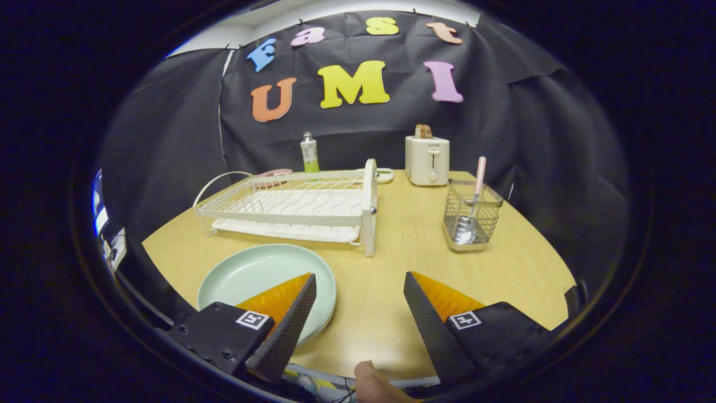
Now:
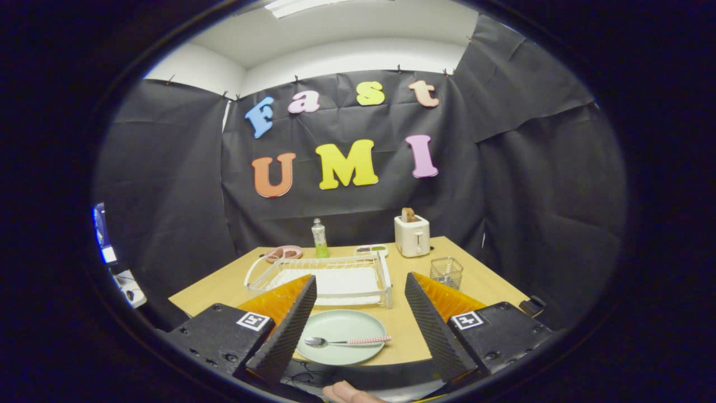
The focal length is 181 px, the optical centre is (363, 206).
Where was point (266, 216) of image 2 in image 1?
[262, 141]
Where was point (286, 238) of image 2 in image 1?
[280, 162]
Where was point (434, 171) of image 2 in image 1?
[458, 97]
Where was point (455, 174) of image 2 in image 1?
[483, 109]
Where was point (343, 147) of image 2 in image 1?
[349, 67]
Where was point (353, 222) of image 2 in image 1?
[357, 146]
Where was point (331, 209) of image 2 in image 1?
[333, 128]
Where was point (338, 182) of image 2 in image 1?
[341, 100]
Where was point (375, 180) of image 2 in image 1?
[385, 99]
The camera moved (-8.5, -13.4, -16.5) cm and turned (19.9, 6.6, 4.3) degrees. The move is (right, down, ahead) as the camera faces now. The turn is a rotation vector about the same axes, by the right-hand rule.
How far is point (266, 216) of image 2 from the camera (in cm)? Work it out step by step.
Match in image 1: (262, 141)
Lens distortion: too large to triangulate
Estimated depth: about 103.5 cm
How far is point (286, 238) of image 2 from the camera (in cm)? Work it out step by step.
Match in image 1: (280, 162)
Lens distortion: too large to triangulate
Estimated depth: about 104.7 cm
